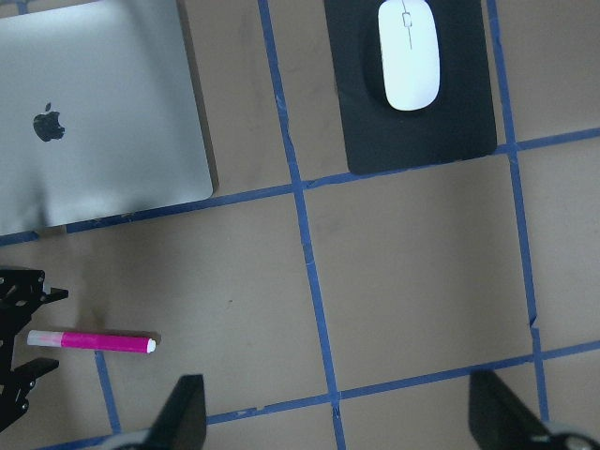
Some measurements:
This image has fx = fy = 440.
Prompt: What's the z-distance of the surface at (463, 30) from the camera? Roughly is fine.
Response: around 46 centimetres

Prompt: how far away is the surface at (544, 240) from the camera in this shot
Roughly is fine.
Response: around 49 centimetres

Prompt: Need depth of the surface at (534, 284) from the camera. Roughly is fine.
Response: around 49 centimetres

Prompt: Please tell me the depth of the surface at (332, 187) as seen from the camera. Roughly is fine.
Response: around 47 centimetres

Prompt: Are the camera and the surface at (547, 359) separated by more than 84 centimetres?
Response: nope

